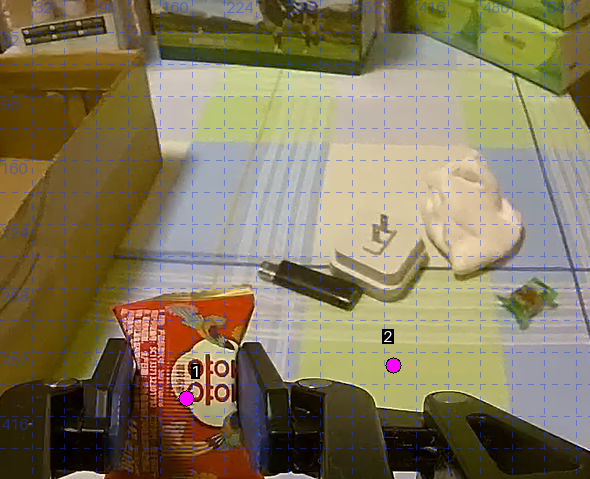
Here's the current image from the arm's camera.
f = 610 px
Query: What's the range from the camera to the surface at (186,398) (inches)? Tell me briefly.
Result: The depth is 5.4 inches.
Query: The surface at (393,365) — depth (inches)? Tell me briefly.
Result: That's 16.9 inches.
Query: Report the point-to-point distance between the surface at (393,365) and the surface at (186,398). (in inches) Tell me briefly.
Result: It's about 12.3 inches.
